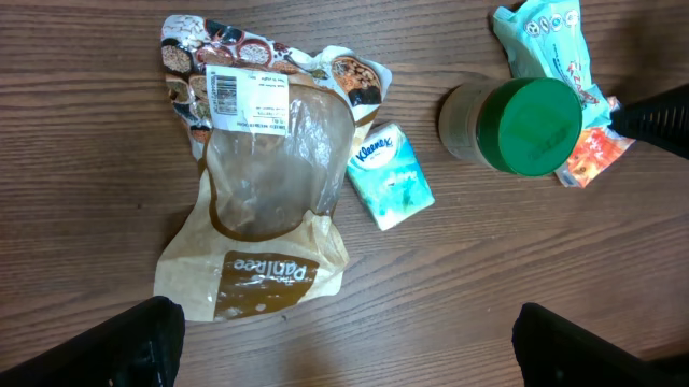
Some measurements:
Is the left half of the image free of the green-lidded jar?
Options: no | yes
Answer:
yes
If the photo were a map with north at the top, would the teal snack packet near (539, 33) be north of the teal tissue pack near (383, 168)?
Options: yes | no
Answer:
yes
Viewed from the camera, which direction does the teal snack packet near (539, 33) move if it trades places with the teal tissue pack: right or left?
Options: right | left
Answer:
left
Suppose a hand passes sideways just in front of the lens, blocking the teal tissue pack earlier than the teal snack packet near (539, 33). From which side, left or right, did it enter?
Options: right | left
Answer:
left
